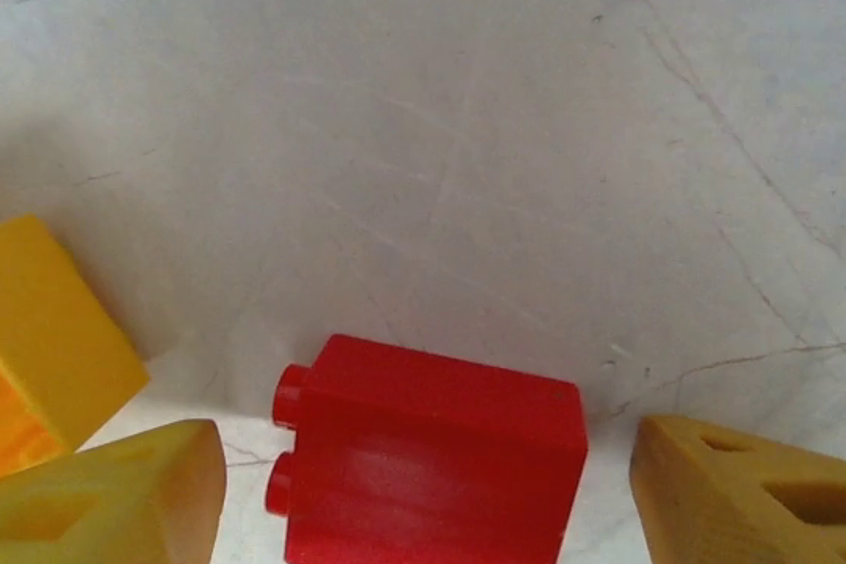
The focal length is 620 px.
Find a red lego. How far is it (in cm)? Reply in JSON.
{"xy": [428, 470], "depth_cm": 8.2}
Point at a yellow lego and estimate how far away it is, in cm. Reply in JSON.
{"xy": [10, 343], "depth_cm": 7.9}
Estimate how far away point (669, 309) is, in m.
0.09
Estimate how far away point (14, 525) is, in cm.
6.9
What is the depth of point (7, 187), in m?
0.10
